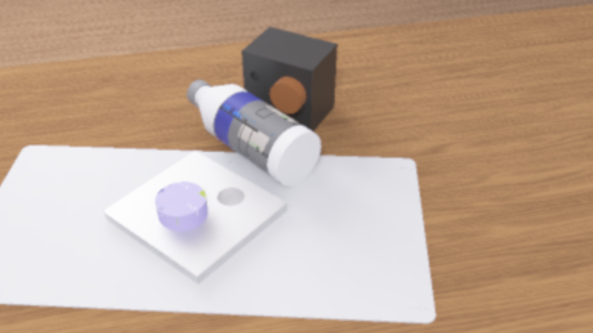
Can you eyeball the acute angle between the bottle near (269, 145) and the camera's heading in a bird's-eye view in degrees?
44°
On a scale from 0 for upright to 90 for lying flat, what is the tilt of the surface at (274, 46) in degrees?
90°
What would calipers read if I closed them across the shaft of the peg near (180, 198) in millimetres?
51 mm
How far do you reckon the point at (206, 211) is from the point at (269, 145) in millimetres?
94 mm
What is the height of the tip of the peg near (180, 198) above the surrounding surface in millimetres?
20 mm
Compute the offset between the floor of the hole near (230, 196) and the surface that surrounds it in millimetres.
10 mm
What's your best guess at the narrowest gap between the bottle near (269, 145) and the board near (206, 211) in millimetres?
16 mm
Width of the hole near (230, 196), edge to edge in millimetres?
29 mm
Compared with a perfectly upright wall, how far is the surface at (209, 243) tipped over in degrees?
90°
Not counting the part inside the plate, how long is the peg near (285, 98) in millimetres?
14 mm
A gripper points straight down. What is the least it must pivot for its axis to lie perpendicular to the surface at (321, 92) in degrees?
90°
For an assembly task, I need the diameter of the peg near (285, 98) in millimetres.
39 mm
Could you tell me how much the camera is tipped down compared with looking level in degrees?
40°
